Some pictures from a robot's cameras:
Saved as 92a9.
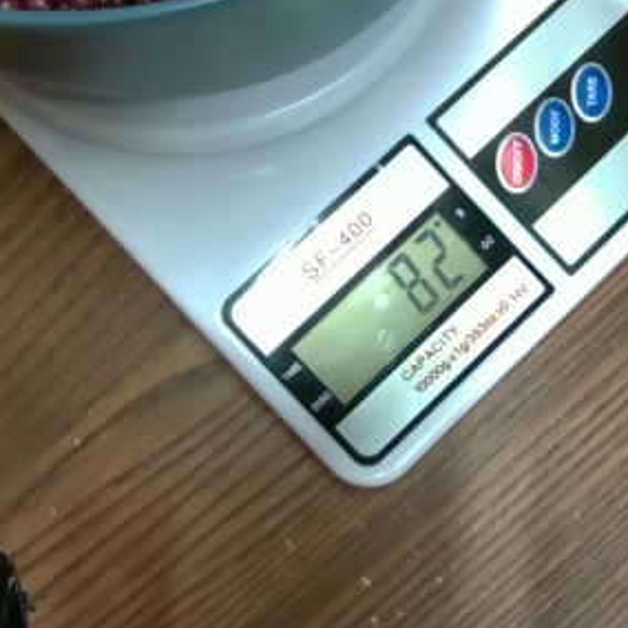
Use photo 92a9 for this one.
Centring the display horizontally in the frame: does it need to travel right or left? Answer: Left
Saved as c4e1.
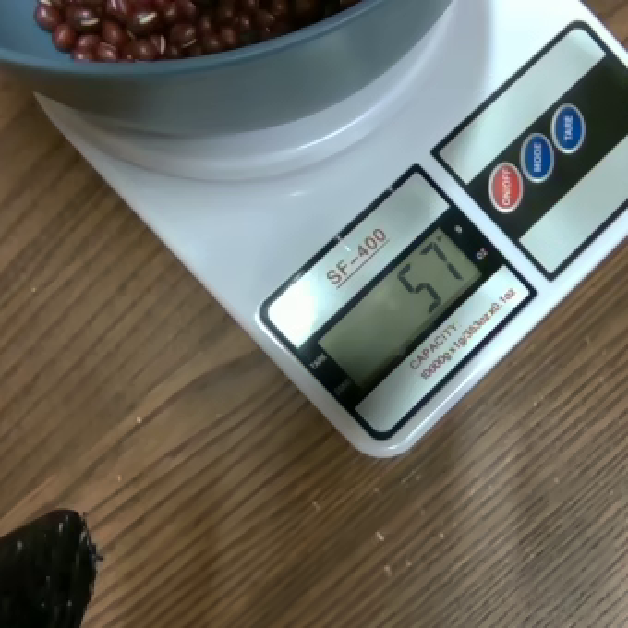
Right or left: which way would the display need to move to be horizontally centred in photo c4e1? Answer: Left
